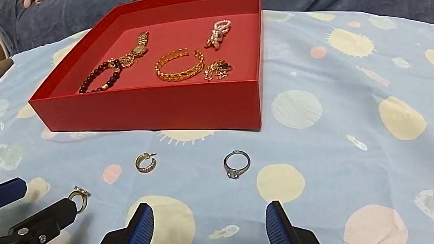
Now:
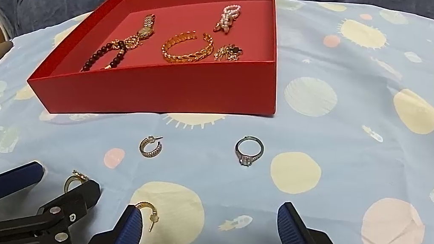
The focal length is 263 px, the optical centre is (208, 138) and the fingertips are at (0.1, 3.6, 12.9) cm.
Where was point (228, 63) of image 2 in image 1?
[218, 81]
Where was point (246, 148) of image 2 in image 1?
[234, 162]
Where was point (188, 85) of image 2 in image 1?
[179, 104]
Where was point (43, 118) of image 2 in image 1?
[45, 136]
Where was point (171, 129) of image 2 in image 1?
[164, 146]
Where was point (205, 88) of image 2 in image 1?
[194, 106]
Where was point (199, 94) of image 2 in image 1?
[190, 112]
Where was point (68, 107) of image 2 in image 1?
[68, 125]
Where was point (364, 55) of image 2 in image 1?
[350, 64]
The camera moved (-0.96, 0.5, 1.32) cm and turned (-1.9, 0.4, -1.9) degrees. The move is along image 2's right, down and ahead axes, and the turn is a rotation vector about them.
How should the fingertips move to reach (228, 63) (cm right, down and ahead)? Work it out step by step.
Same point in image 1: (218, 81)
Lens distortion: too large to triangulate
Depth ~ 16.8 cm
Right of the camera ~ 1.4 cm
Down from the camera ~ -4.9 cm
From the fingertips = (right, down, depth) - fingertips = (1.4, -4.9, 16.8) - (0.1, 3.6, 12.9) = (1.3, -8.5, 3.9) cm
Between the fingers? no
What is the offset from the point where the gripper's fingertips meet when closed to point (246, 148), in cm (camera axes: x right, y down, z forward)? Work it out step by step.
Same point in image 1: (234, 162)
Lens distortion: small
Without the rotation = (234, 162) rotated by (1.9, -0.4, 1.9) degrees = (231, 154)
Parallax in x = 231 - 246 = -15 px
Pixels from centre = 231 - 208 = 23 px
Depth = (focal length * move right - pixels from centre * move ahead) / parallax = (263 * (-0.96) - 23 * 1.32) / (-15) = (-252.48 - 30.36) / (-15) = -282.84 / (-15) = 18.9 cm
Right of the camera = (x - centre x) * depth / focal length = (246 - 208) * 18.9 / 263 = 2.7 cm
Down from the camera = (y - centre y) * depth / focal length = (148 - 138) * 18.9 / 263 = 0.7 cm
From the fingertips = (right, down, depth) - fingertips = (2.7, 0.7, 18.9) - (0.1, 3.6, 12.9) = (2.6, -2.9, 6.0) cm
Between the fingers? no
